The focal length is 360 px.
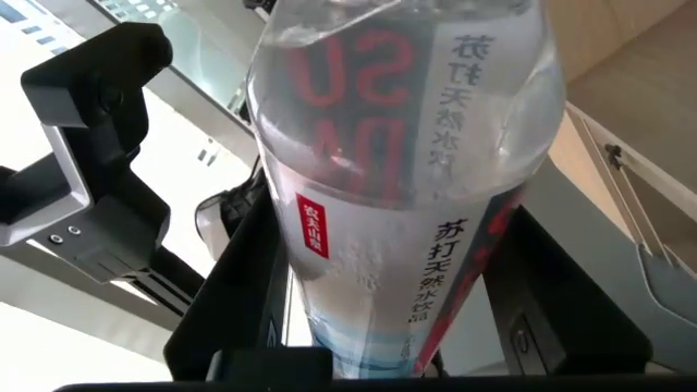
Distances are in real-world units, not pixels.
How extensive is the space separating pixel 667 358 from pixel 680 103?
745mm

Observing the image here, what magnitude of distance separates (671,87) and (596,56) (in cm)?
14.2

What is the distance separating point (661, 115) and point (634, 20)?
0.666ft

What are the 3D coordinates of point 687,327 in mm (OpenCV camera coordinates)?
(915, 352, 939)

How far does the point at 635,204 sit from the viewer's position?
883mm

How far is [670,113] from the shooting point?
57.4 centimetres

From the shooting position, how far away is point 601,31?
0.660 meters

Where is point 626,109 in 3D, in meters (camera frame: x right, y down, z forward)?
(0.513, -0.159, 0.639)

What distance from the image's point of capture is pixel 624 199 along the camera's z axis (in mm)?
895

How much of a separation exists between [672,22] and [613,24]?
10.5cm

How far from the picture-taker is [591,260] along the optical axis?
4.021 feet

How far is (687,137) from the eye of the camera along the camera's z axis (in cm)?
53.1

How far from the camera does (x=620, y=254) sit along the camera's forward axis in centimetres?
117.6

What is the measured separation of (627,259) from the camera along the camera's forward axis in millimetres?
1148

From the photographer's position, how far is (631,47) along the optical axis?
2.233ft

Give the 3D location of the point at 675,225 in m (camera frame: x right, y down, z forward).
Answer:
(0.831, 0.075, 0.881)

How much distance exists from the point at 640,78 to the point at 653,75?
19 millimetres
